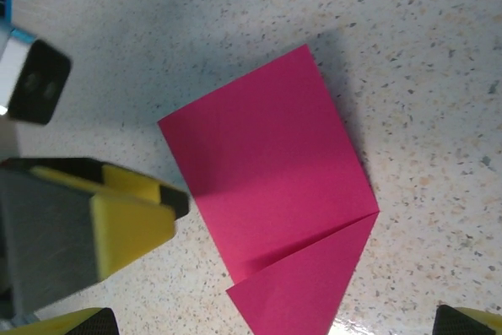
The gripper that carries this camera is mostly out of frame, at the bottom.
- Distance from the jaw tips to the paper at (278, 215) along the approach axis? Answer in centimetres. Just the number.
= 9.8
